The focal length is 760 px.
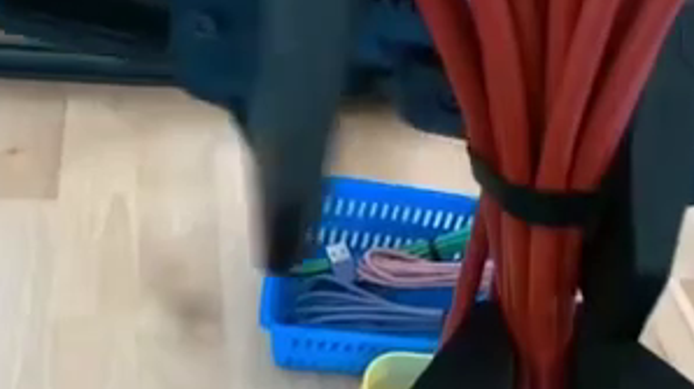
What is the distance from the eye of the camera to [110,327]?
1.455ft

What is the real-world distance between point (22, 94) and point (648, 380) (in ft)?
1.801

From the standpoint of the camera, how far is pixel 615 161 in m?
0.090

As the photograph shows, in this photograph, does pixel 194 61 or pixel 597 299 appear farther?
pixel 194 61

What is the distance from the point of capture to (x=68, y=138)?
534mm

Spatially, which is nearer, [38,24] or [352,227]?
[38,24]

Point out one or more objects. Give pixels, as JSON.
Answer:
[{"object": "black tie", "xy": [541, 208]}]

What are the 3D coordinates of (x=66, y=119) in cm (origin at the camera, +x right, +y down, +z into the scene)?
(-18.6, -5.0, 54.6)

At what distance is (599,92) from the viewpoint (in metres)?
0.085

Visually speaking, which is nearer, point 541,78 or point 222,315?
point 541,78

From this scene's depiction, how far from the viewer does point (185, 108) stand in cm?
57.3

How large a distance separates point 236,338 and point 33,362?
103mm

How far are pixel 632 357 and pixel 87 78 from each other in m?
0.546

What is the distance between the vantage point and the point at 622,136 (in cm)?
9.1

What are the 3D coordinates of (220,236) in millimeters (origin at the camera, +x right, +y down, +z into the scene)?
(-78, 27, 499)

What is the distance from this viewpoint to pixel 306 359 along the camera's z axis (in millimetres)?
422

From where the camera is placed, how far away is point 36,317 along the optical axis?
0.441 meters

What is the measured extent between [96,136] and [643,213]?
1.631ft
